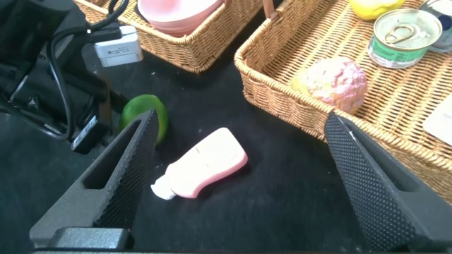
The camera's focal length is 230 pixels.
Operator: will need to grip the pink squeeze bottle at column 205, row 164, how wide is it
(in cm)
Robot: Close to 4.6 cm.
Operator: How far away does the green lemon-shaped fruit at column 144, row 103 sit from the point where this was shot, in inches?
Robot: The depth is 11.6 in.
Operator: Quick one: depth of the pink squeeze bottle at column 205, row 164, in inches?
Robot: Depth: 10.4 in.
